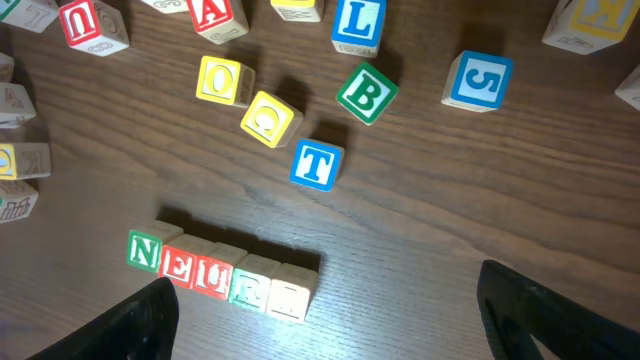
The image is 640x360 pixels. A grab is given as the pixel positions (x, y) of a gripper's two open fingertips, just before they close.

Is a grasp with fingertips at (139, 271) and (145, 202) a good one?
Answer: No

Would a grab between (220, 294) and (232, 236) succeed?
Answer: Yes

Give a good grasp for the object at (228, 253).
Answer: [[201, 297], [221, 222]]

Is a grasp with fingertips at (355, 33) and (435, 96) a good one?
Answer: No

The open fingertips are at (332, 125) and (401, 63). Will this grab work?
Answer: Yes

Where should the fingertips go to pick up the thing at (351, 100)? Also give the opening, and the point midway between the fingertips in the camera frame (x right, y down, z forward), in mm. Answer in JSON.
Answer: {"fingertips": [[338, 74], [396, 120]], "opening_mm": 52, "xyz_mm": [36, -57, 230]}

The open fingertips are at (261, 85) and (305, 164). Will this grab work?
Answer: No

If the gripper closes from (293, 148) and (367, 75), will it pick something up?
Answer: No

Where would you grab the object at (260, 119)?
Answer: [[263, 146], [291, 94]]

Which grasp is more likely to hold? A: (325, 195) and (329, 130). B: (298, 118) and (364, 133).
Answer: A

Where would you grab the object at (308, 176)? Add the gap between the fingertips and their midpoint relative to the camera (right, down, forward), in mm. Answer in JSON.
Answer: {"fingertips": [[318, 193], [323, 131]], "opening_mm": 46, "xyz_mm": [3, -12, 242]}

